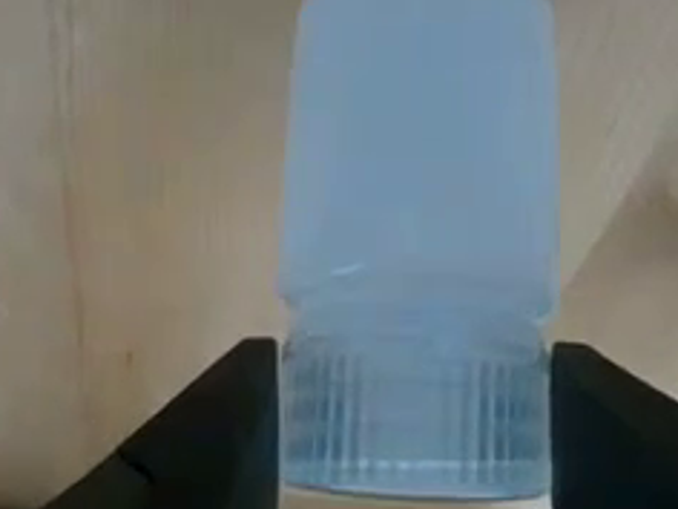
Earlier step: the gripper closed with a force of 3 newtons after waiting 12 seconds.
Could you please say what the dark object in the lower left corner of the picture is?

It is one of the gripper's dark fingers.

Hey, which is nearer the camera, the spot at (10, 372) or the pale white medicine bottle at (415, 133)?

the pale white medicine bottle at (415, 133)

Let me check the distance from the spot at (188, 53) to the pale white medicine bottle at (415, 133). A rough figure will do.

2 in

Does the gap between the lens and the spot at (501, 398) exceed 2 in? True or false?

true

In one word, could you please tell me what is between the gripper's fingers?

Bottle

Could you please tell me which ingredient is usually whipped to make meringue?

Egg whites

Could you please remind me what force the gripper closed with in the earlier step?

The gripper closed with a force of 3 newtons.

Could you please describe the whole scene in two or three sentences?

A pale blue, translucent plastic bottle with a ridged cap sits between two dark gripper fingers. Behind it is a light brown surface that looks like wood, with a soft shadow on the right.

